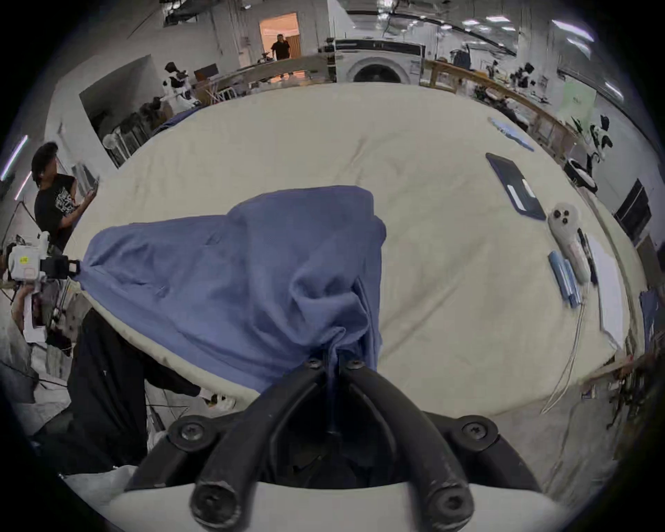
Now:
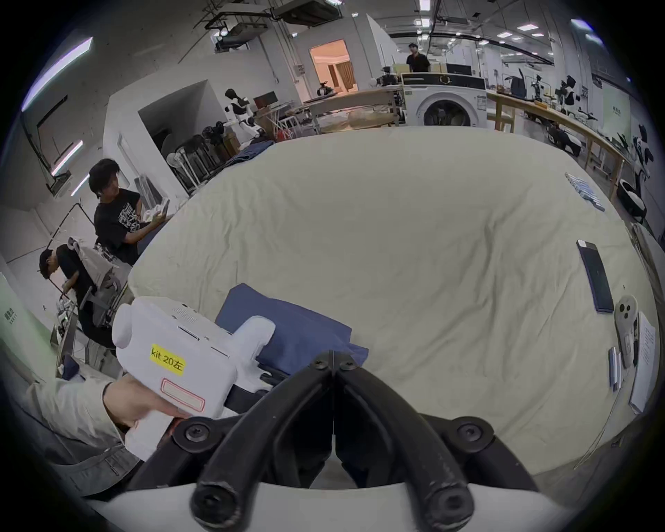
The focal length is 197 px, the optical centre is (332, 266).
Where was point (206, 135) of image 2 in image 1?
[143, 113]
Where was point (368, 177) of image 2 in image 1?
[264, 118]
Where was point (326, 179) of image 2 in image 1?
[228, 126]
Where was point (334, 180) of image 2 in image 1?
[234, 126]
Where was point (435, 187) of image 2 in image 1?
[324, 117]
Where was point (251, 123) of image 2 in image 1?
[188, 96]
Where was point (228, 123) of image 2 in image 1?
[164, 97]
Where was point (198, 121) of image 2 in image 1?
[136, 99]
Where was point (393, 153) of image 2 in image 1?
[299, 100]
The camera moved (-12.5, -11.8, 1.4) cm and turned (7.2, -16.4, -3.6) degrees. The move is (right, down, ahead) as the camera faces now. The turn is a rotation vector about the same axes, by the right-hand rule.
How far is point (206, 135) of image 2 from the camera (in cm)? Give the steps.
In image 1: (143, 113)
Lens distortion: too large to triangulate
Estimated depth ≈ 344.9 cm
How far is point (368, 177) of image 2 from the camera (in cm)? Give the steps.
In image 1: (264, 118)
Lens distortion: too large to triangulate
Estimated depth ≈ 49.3 cm
